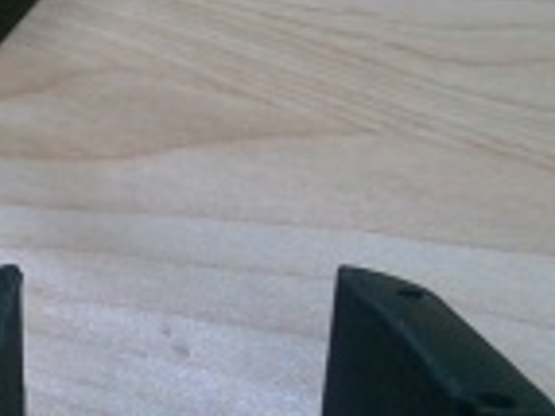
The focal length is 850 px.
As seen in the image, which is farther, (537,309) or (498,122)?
(498,122)

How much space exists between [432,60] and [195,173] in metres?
0.05

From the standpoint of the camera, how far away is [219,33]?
18.0cm

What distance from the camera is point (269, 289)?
143mm

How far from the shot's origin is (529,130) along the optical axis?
0.16m

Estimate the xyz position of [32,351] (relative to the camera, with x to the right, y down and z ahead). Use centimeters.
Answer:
(-4.0, 2.4, 13.4)

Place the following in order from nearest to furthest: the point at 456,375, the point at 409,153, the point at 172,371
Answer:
the point at 456,375, the point at 172,371, the point at 409,153

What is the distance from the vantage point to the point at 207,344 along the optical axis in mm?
136

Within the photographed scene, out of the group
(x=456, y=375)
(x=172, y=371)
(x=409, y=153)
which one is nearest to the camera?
(x=456, y=375)

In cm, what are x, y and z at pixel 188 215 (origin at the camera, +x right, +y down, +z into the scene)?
(-1.6, 0.1, 15.2)

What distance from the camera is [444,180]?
157mm

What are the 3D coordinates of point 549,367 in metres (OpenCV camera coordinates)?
(0.040, 0.024, 0.136)

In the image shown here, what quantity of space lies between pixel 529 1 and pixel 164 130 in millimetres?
77

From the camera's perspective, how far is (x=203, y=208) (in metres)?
0.15

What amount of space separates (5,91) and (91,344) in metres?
0.06

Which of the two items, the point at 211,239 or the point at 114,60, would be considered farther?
the point at 114,60

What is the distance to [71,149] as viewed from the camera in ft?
0.53

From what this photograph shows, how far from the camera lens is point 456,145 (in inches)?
6.37

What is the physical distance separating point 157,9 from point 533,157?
81 mm

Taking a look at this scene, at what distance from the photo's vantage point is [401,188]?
156 millimetres

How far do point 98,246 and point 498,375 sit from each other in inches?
3.35

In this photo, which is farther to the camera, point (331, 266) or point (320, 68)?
point (320, 68)

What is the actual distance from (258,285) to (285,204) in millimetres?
18
